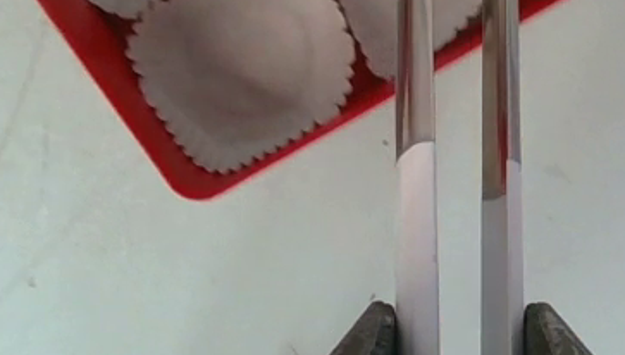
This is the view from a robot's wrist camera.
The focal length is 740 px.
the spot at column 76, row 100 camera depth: 32.7 cm
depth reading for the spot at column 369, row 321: 12.8 cm
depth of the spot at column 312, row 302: 34.6 cm
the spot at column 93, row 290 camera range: 34.7 cm
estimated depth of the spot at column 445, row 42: 28.8 cm
